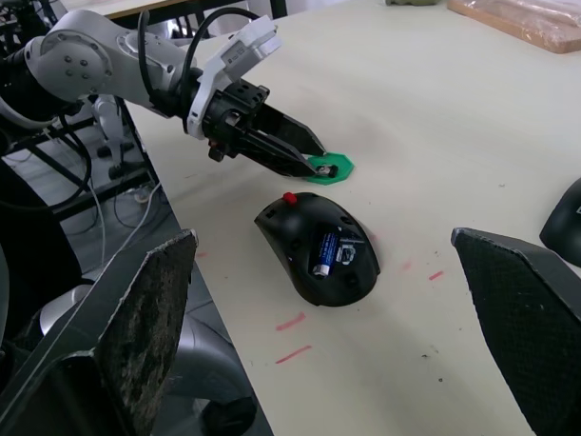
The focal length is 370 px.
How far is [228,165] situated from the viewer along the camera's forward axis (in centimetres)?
37.5

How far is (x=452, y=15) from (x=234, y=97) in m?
0.553

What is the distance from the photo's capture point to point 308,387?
0.645 feet

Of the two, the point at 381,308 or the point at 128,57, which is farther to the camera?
the point at 128,57

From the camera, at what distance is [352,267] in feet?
0.768

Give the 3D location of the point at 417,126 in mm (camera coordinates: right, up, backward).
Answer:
(131, 95, -381)

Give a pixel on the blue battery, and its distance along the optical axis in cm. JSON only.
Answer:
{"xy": [325, 253], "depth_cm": 24.1}

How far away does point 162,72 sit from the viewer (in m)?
0.299

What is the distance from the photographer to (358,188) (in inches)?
12.49

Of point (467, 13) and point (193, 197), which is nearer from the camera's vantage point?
point (193, 197)

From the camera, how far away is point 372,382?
194 millimetres

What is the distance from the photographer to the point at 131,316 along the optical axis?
0.065m

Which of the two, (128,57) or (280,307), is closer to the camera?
(280,307)

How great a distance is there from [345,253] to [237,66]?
16.4 centimetres

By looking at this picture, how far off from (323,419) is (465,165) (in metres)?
0.242

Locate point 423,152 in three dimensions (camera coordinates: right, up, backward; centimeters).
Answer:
(12.4, 6.1, -34.5)

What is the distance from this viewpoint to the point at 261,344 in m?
0.221

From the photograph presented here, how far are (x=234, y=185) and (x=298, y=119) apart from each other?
13.3cm
